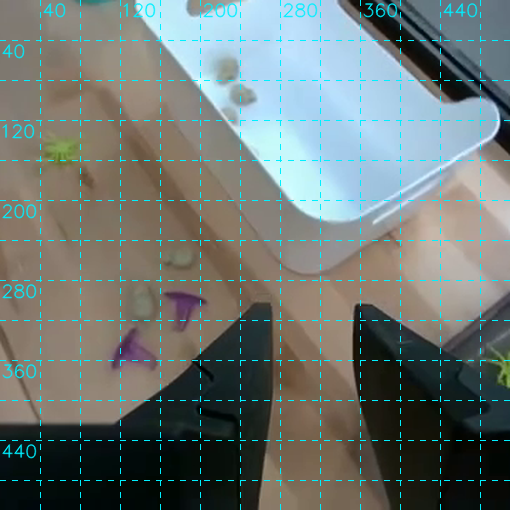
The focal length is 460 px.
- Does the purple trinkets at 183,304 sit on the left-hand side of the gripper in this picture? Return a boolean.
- true
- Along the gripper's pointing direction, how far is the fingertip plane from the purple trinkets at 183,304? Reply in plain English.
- The axial distance from the jaws to the purple trinkets at 183,304 is 0.14 metres.
